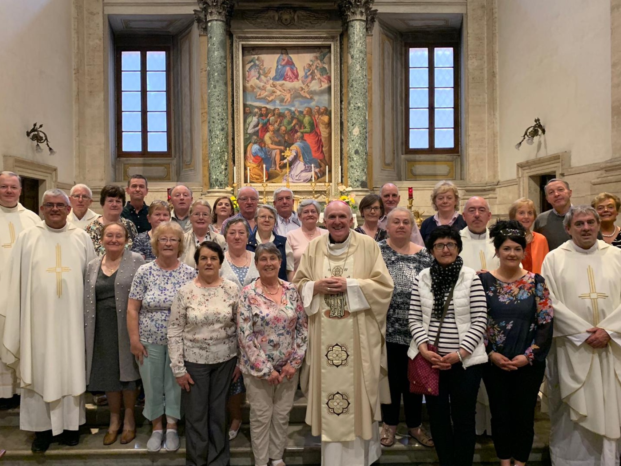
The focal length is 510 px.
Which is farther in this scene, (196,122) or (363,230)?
(196,122)

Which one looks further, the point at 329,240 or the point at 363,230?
the point at 363,230

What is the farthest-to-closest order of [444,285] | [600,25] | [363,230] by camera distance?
[600,25], [363,230], [444,285]

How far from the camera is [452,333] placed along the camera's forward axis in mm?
3165

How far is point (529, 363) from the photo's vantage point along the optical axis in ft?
10.6

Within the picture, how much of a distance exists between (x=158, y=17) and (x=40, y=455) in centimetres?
968

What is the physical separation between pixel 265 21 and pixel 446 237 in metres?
9.04

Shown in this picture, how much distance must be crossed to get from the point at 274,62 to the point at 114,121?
3881mm

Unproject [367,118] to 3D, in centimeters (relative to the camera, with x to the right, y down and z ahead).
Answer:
(119, -237, 1070)

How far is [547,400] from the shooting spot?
382 centimetres

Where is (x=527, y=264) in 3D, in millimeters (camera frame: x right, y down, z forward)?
(1692, 246, 4043)

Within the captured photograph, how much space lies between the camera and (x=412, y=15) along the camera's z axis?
36.4 ft

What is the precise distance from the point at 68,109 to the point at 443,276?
9.76 metres

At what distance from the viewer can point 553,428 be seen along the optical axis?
3.67 metres

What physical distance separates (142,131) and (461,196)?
7.30m

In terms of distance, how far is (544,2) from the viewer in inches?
361

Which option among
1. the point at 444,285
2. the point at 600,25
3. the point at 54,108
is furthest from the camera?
the point at 54,108

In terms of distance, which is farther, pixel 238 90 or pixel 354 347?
pixel 238 90

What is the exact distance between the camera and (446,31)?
11.8 metres

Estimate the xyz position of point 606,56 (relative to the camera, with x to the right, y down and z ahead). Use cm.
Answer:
(432, -257, 760)

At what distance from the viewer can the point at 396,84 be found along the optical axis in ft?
38.4

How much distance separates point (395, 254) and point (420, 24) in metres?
9.39

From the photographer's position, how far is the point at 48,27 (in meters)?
9.61
